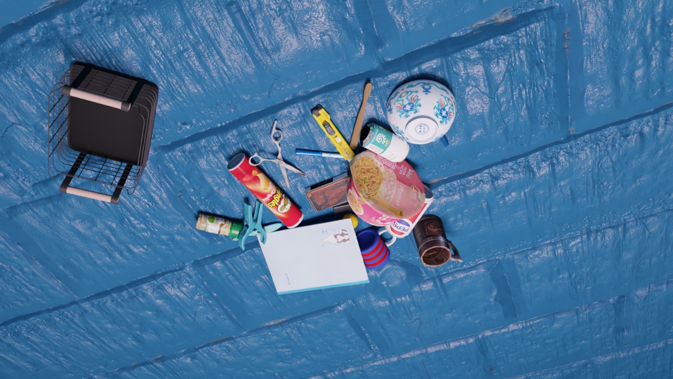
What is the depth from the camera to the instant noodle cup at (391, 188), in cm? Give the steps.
Edges: (347, 191), (425, 191)
True size parallel to the image plane: about 17.1 cm
Apparent size = 425 - 347 = 78 px
Focal length: about 480 px
Distance = focal length * true size / apparent size = 480 * 17.1 / 78 = 105.2 cm
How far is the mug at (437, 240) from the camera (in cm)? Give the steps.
Edges: (421, 216), (445, 263)
True size parallel to the image plane: about 13.0 cm
Apparent size = sqrt((445 - 421)^2 + (263 - 216)^2) = 53 px
Distance = focal length * true size / apparent size = 480 * 13.0 / 53 = 117.7 cm
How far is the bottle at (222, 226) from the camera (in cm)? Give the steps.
Edges: (197, 220), (241, 231)
True size parallel to the image plane: about 11.0 cm
Apparent size = sqrt((241 - 197)^2 + (231 - 220)^2) = 45 px
Distance = focal length * true size / apparent size = 480 * 11.0 / 45 = 117.3 cm
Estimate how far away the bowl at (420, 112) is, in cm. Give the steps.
Edges: (386, 112), (456, 112)
True size parallel to the image plane: about 14.2 cm
Apparent size = 456 - 386 = 70 px
Distance = focal length * true size / apparent size = 480 * 14.2 / 70 = 97.4 cm
